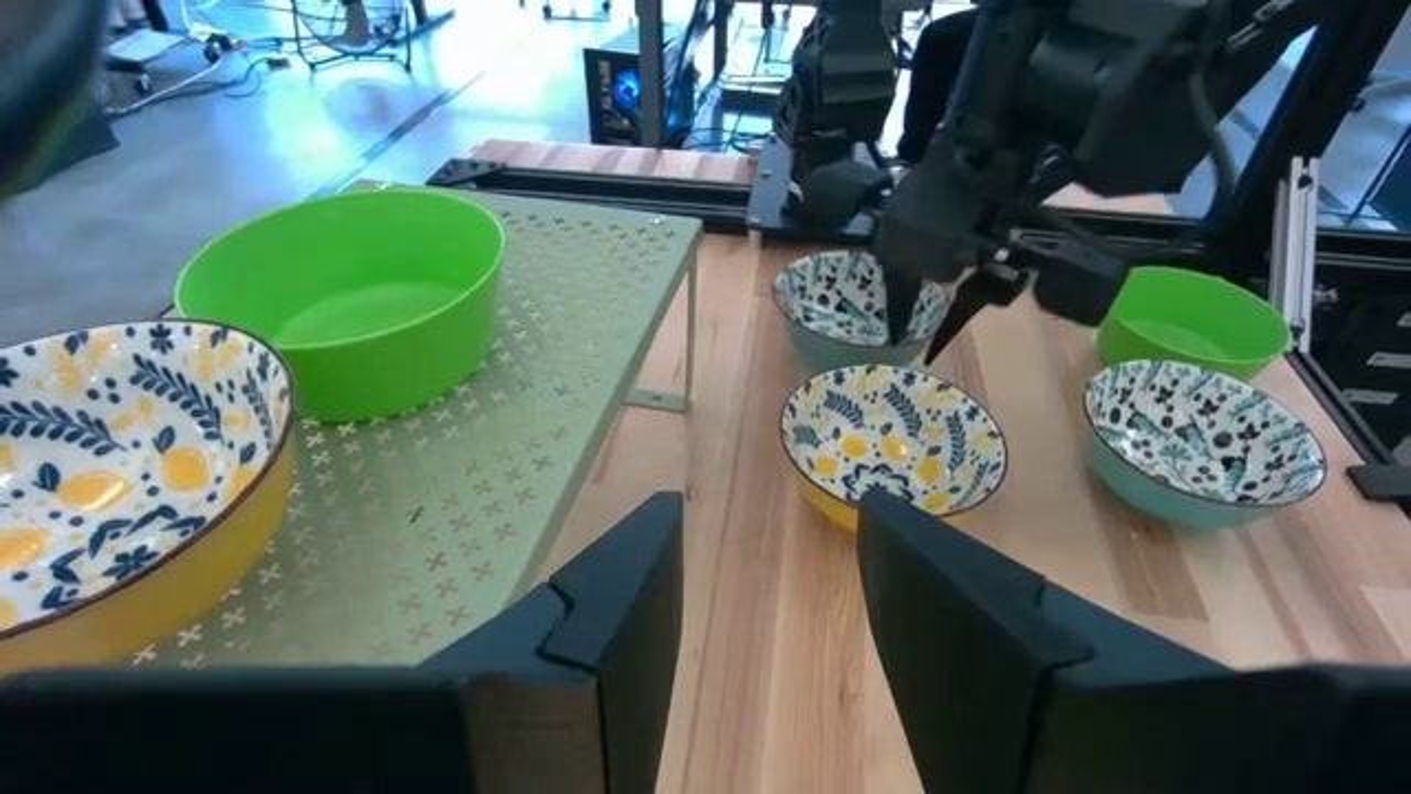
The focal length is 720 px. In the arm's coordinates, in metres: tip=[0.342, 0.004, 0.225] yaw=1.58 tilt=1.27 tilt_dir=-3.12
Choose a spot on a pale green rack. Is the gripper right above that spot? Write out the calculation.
Pale green rack: at (510, 466)
Spot straight below the gripper: below the image
Offset right in the image: about -0.086 m
Offset up in the image: about 0.113 m
Image right, in the arm's axes = (cos(yaw), sin(yaw)) = (cos(1.58), sin(1.58)) = (-0.009, 1.000)
Image up, in the arm's axes = (-sin(yaw), cos(yaw)) = (-1.000, -0.009)
Move = offset right * image right + offset up * image up = -0.086 * (-0.009, 1.000) + 0.113 * (-1.000, -0.009) = (-0.112, -0.087) m
Target = tip + move = (0.342, 0.004) + (-0.112, -0.087) = (0.230, -0.083) m
Distance to move = sqrt((-0.112)^2 + (-0.087)^2) = 0.142 m
Lined up (within 0.02 m)? 0.142 >= 0.02, so no
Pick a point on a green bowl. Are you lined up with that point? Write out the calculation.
Green bowl: at (342, 290)
Spot straight below the gripper: below the image
Offset right in the image: about -0.180 m
Offset up in the image: about 0.210 m
Image right, in the arm's axes = (cos(yaw), sin(yaw)) = (cos(1.58), sin(1.58)) = (-0.009, 1.000)
Image up, in the arm's axes = (-sin(yaw), cos(yaw)) = (-1.000, -0.009)
Move = offset right * image right + offset up * image up = -0.180 * (-0.009, 1.000) + 0.210 * (-1.000, -0.009) = (-0.208, -0.182) m
Target = tip + move = (0.342, 0.004) + (-0.208, -0.182) = (0.134, -0.178) m
Distance to move = sqrt((-0.208)^2 + (-0.182)^2) = 0.276 m
Lined up (within 0.02 m)? 0.276 >= 0.02, so no
